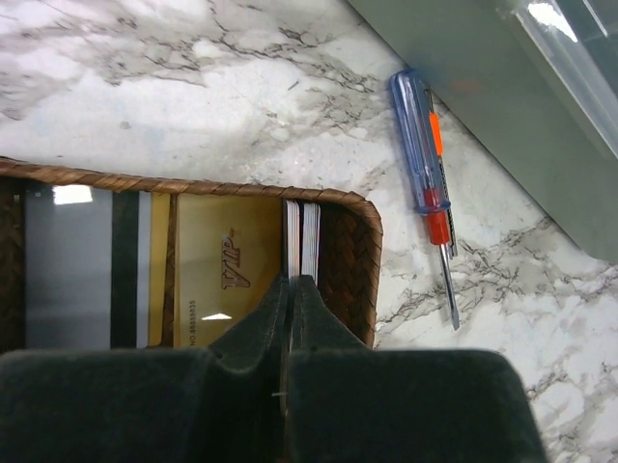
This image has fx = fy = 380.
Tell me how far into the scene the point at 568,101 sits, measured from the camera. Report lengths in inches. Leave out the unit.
7.0
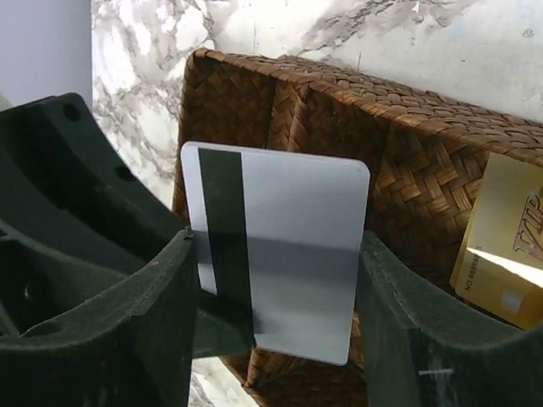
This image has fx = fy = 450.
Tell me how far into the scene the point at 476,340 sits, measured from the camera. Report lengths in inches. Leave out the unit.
1.6
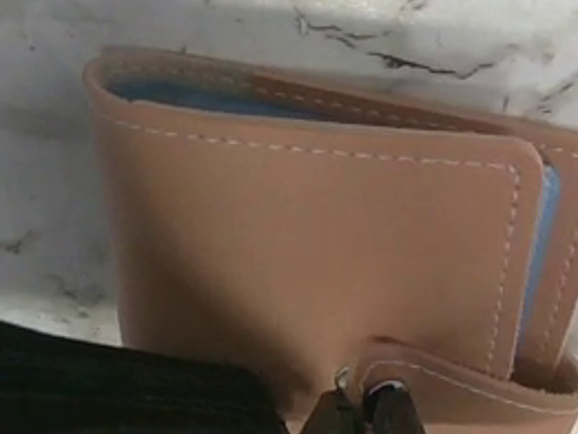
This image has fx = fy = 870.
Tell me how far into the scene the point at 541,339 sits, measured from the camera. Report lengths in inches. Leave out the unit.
5.8
